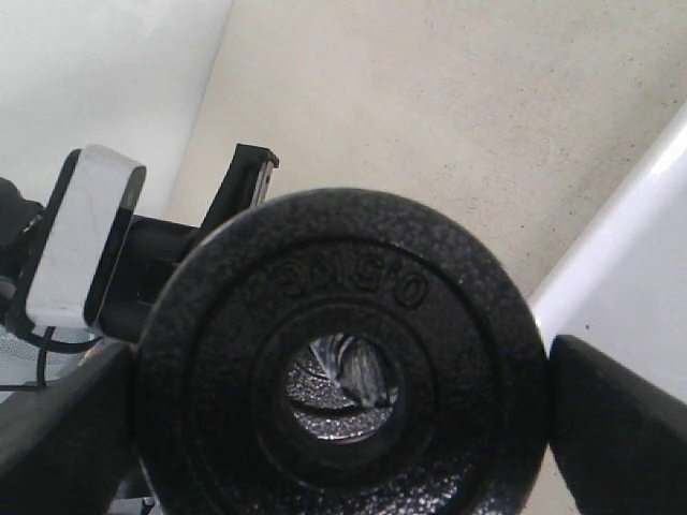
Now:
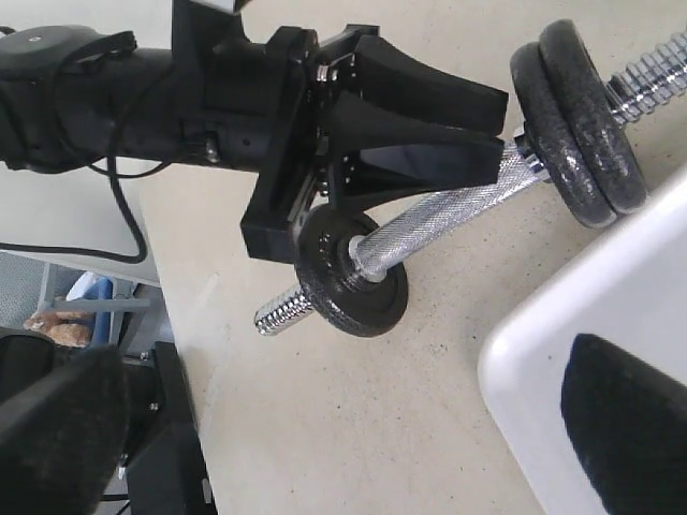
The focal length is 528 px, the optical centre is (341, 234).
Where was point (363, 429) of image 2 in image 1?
hidden
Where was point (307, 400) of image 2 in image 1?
hidden
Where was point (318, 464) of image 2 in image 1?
hidden
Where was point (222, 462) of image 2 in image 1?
hidden
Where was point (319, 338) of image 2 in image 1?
hidden
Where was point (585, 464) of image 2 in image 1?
on the gripper
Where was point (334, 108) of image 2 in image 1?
moved
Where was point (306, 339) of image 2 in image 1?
hidden
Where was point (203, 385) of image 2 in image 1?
hidden
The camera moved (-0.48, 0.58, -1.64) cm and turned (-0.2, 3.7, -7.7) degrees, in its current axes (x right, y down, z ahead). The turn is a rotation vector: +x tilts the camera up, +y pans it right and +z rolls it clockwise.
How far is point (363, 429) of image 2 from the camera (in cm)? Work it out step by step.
Match in image 1: hidden, so can't triangulate
Estimated depth ≈ 36.0 cm
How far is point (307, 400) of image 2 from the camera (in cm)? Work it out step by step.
Match in image 1: hidden, so can't triangulate
Estimated depth ≈ 41.3 cm
